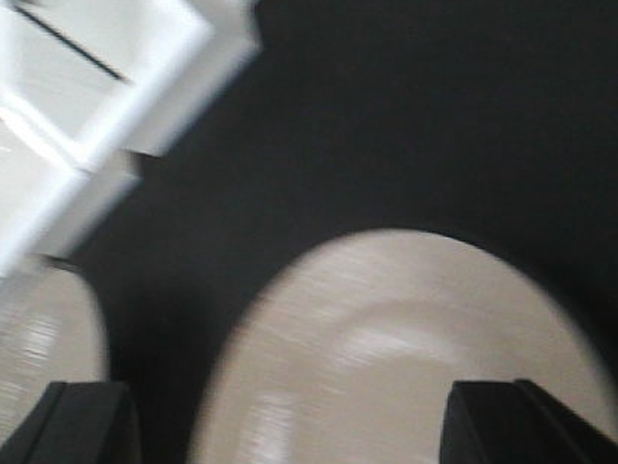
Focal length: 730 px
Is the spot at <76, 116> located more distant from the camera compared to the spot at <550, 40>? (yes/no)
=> yes
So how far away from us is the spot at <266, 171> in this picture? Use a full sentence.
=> The camera depth at the spot at <266, 171> is 45.4 centimetres.
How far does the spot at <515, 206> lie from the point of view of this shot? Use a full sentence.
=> The spot at <515, 206> has a depth from the camera of 31.2 centimetres.
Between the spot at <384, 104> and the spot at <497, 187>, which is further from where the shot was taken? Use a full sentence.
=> Looking at the spot at <497, 187> and the spot at <384, 104>, the one further back is the spot at <384, 104>.
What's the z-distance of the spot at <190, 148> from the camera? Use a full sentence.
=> The spot at <190, 148> has a depth from the camera of 53.0 centimetres.
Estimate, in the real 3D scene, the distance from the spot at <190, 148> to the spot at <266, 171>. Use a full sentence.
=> Between the spot at <190, 148> and the spot at <266, 171>, the distance is 10.0 centimetres.
